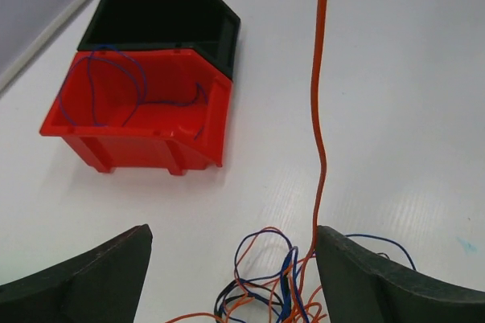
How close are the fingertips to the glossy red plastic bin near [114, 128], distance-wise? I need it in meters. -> The gap is 0.213 meters.
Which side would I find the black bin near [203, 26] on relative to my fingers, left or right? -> Should be left.
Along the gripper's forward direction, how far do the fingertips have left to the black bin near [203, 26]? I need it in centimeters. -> Still 38.6 centimeters.
